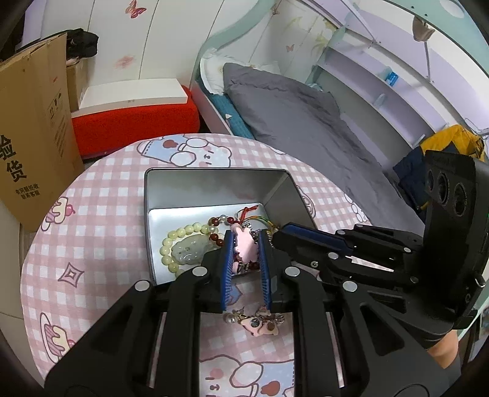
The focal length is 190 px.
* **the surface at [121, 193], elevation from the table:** 0 millimetres.
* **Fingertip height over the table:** 68 millimetres.
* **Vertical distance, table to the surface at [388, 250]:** 115 millimetres.
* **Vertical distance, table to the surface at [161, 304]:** 96 millimetres.
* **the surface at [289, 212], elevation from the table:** 41 millimetres.
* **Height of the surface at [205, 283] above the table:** 99 millimetres.
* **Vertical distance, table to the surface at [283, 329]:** 0 millimetres.
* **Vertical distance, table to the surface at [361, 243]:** 101 millimetres.
